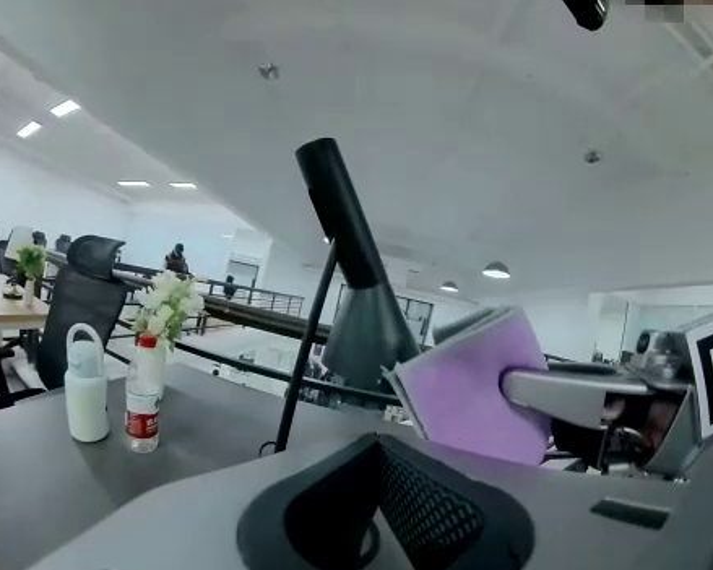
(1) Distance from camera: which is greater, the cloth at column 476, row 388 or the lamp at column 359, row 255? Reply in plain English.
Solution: Of the two, the cloth at column 476, row 388 and the lamp at column 359, row 255, the farther is the lamp.
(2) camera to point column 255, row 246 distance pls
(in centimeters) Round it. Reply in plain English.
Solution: The camera is separated from point column 255, row 246 by 531 cm.
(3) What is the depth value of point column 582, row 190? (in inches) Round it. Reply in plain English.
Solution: The range from the camera to point column 582, row 190 is 99 in.
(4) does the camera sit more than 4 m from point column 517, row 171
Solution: nope
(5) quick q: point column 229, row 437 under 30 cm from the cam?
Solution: nope
